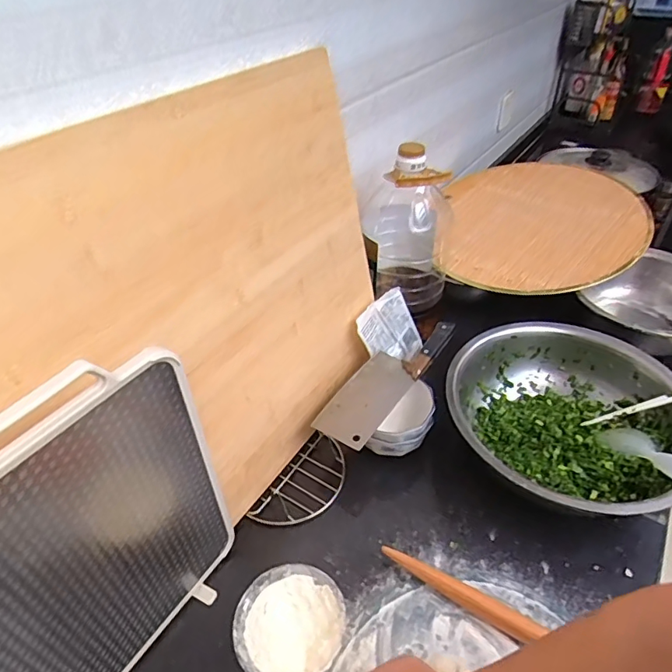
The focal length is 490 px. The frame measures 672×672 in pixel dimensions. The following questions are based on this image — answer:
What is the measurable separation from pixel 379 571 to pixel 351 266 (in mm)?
445

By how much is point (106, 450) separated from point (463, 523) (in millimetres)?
471

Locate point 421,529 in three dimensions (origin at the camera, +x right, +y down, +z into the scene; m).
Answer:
(0.116, 0.262, 0.668)

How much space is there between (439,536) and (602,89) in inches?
68.05

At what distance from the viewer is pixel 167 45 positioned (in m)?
0.482

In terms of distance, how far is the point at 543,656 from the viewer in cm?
37.4

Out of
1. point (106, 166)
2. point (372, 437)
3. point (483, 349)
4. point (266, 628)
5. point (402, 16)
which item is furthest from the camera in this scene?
point (402, 16)

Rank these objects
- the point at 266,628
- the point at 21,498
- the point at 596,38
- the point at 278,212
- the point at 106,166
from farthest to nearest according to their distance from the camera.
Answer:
the point at 596,38, the point at 278,212, the point at 266,628, the point at 106,166, the point at 21,498

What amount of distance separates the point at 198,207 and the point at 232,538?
41.4 cm

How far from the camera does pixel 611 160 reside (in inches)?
45.68

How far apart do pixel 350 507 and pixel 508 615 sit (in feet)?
0.961

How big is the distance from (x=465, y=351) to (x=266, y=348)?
32.3cm

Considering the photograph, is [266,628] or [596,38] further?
[596,38]

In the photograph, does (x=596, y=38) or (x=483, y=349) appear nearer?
(x=483, y=349)

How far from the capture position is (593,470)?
658 millimetres

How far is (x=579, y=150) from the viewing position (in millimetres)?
1239

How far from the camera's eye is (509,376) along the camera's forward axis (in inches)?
33.34

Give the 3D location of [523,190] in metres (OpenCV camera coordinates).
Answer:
(0.432, -0.334, 1.130)

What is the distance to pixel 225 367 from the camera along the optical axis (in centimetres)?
59.0

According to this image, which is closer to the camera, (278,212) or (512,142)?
(278,212)

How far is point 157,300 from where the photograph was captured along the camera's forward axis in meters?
0.502

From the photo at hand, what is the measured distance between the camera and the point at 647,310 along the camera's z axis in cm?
100.9

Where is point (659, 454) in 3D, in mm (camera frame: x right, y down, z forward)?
(414, 152, 626)
